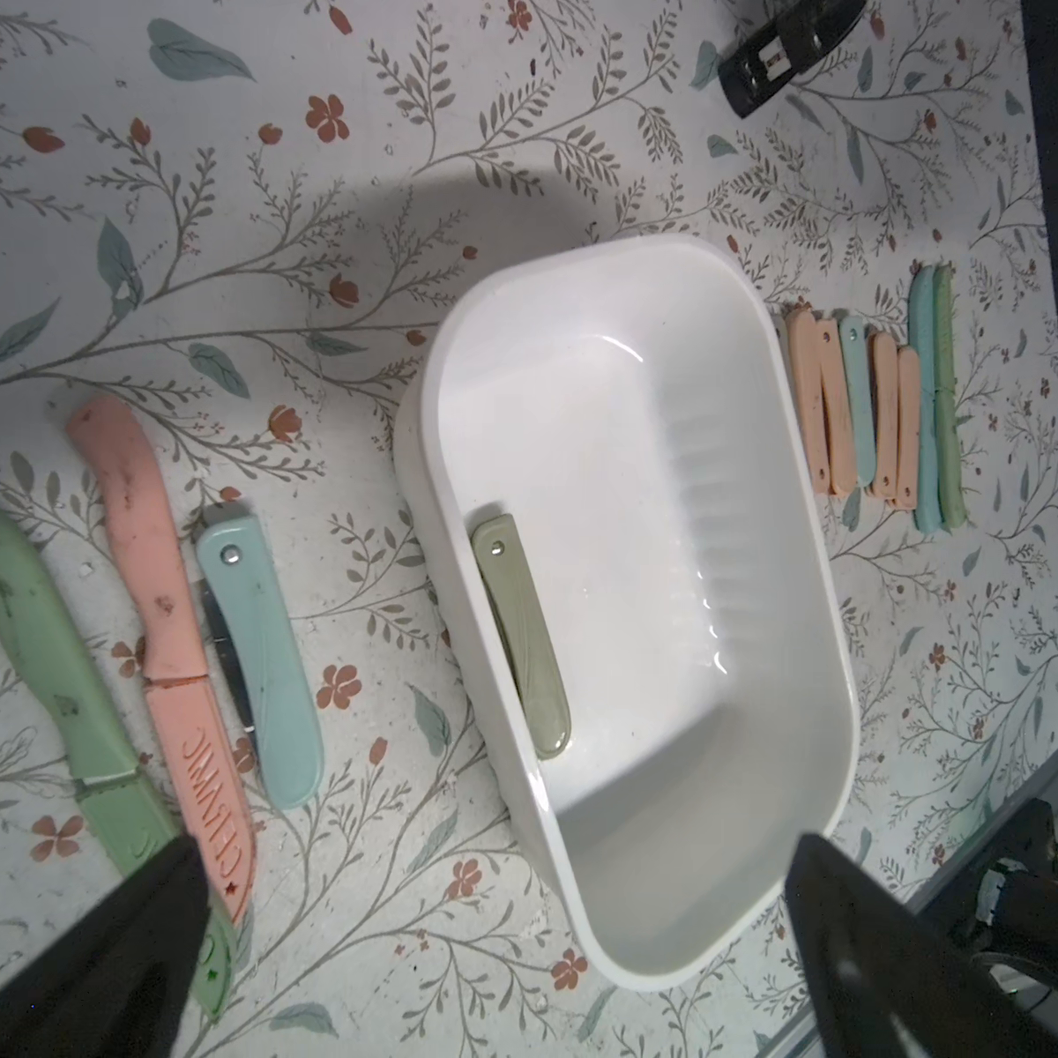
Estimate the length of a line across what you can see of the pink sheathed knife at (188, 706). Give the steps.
Real span ~ 16.4 cm
Endpoints: (97, 396), (246, 904)
Span in the image = sqrt((246 - 97)**2 + (904 - 396)**2) = 529 px
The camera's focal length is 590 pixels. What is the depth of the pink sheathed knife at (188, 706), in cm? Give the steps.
Depth = focal length * real span / span in the image = 590 * 16.4 / 529 = 18.3 cm
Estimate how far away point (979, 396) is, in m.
0.44
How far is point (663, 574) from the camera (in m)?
0.29
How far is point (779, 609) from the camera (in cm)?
27.7
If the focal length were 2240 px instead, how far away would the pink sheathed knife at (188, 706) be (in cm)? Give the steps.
Depth = focal length * real span / span in the image = 2240 * 16.4 / 529 = 69.4 cm
